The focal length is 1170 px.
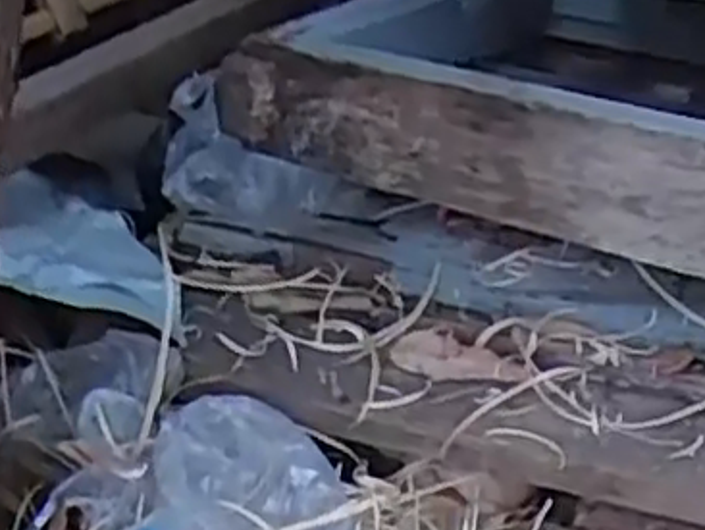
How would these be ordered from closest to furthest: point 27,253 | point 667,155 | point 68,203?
point 667,155
point 27,253
point 68,203

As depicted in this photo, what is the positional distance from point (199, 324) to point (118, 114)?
0.404 metres

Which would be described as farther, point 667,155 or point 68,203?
point 68,203

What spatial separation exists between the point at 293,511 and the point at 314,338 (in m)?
0.193

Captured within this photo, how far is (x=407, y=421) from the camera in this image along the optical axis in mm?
978

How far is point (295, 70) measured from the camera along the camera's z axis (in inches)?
39.68

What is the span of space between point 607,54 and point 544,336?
525 mm

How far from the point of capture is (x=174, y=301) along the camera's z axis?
105.4 centimetres

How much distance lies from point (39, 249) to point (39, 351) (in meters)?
0.111

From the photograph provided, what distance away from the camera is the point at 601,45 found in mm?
1423

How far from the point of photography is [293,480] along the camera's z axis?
0.921 meters

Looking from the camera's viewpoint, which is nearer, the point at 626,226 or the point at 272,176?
the point at 626,226

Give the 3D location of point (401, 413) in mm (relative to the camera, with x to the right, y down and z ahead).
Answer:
(42, 125, 984)

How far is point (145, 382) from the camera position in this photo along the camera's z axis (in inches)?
39.39

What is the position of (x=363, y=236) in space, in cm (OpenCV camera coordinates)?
(1.1, -2.9, 118.1)

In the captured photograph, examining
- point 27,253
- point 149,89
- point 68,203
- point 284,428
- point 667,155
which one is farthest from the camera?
point 149,89

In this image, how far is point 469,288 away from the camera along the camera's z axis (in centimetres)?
110.9

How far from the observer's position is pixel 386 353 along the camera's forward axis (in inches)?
40.77

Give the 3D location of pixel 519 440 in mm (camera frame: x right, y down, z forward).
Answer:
(136, 143, 948)

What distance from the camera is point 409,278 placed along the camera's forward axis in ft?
3.734

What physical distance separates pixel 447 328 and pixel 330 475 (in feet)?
0.653

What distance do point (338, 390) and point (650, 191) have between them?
0.313 metres
